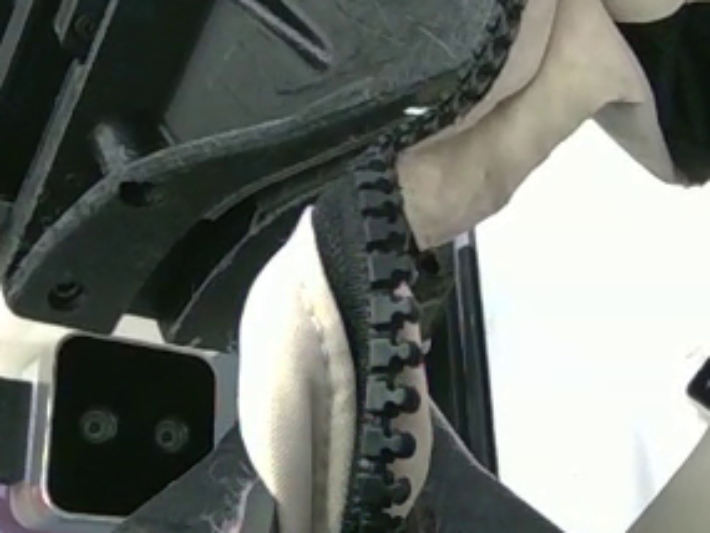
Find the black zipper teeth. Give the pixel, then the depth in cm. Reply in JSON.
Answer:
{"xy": [387, 339], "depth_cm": 10.3}

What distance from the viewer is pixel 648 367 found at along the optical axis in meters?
0.457

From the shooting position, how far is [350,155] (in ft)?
0.563

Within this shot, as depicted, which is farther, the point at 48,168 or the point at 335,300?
the point at 48,168

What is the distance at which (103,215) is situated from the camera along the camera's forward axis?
18.8cm

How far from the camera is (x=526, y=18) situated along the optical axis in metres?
0.133

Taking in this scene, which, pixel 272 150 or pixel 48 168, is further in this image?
pixel 48 168

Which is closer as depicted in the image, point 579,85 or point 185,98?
point 579,85

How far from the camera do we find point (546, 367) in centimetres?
50.3

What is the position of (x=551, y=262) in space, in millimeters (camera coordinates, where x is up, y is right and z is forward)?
(2, 97, 534)

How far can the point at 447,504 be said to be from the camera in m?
0.095

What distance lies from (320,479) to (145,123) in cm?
11.0

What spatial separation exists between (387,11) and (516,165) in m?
0.028

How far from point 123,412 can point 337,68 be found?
11.6 cm

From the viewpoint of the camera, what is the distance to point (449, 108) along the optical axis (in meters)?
0.138

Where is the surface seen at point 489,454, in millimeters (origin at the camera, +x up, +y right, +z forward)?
(-87, 62, 499)

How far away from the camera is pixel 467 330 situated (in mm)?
550
